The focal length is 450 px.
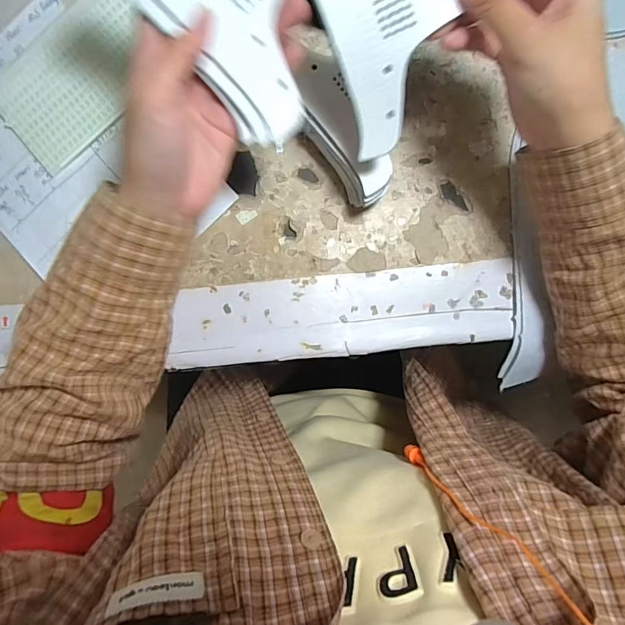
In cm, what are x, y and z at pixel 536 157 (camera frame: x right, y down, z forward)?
(13.5, -9.4, 26.2)

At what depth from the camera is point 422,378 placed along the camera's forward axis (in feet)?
1.176

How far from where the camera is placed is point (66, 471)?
0.996ft

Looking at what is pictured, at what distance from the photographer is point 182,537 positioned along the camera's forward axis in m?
0.218

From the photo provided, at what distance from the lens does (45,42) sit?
32.2 cm

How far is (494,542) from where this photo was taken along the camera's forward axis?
212mm

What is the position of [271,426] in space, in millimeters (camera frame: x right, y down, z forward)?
(-31, 86, 343)

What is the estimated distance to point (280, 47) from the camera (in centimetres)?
23.9

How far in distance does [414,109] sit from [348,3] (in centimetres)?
12.6

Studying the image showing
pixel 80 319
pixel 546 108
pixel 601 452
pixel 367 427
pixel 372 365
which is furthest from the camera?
pixel 372 365

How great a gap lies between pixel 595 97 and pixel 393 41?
10.9 centimetres

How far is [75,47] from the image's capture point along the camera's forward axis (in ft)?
1.044

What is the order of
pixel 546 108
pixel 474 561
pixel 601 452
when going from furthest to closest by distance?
pixel 601 452 > pixel 546 108 > pixel 474 561

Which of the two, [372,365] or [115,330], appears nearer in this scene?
[115,330]

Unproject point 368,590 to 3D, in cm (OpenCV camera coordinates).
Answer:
(2.7, 13.0, 21.6)

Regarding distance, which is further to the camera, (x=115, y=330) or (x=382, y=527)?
(x=115, y=330)

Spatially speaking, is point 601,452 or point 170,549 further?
point 601,452

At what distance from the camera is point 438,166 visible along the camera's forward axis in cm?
34.1

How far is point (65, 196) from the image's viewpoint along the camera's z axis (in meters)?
0.332

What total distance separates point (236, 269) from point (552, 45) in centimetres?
23.7

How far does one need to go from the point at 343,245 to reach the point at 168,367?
0.524ft

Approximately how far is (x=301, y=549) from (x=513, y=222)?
27.3cm

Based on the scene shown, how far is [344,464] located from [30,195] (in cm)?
29.9
